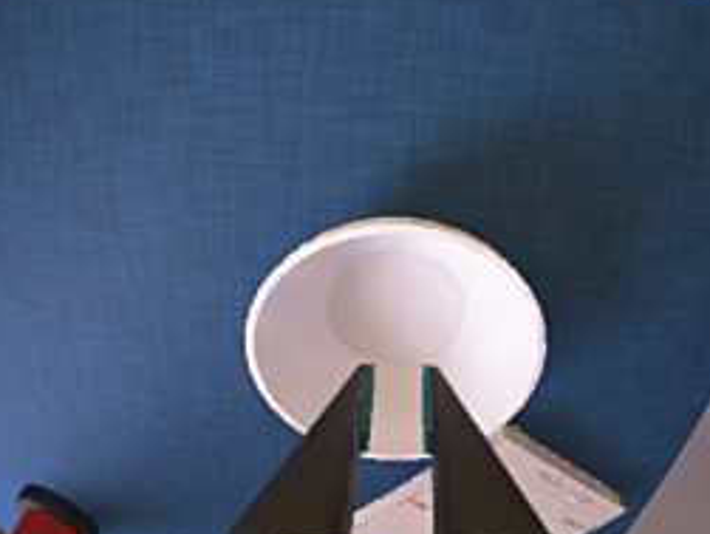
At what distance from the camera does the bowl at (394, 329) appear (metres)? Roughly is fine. 0.23
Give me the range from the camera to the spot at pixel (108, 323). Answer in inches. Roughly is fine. 10
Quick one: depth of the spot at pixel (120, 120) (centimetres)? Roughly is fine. 20
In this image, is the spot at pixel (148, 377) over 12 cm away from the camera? yes
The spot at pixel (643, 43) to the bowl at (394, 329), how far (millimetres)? 170
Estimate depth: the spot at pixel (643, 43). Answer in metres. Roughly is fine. 0.16
